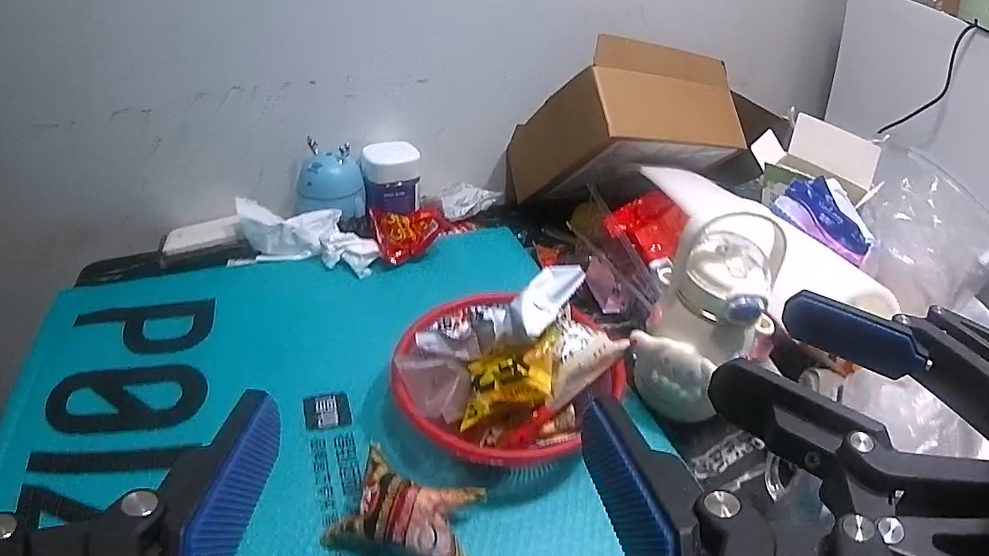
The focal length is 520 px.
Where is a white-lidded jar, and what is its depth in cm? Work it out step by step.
Pixel: (387, 163)
Edges: (390, 141), (390, 211)
Span in pixels = 211 - 141 = 70 px
True span ~ 8.9 cm
Distance = focal length * true span / span in pixels = 520 * 8.9 / 70 = 66.1 cm
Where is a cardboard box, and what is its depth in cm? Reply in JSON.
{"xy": [645, 103], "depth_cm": 51.4}
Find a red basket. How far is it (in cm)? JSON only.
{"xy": [500, 452], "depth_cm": 31.8}
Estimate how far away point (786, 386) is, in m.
0.104
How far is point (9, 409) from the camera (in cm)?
36.8
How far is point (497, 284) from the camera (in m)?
0.563
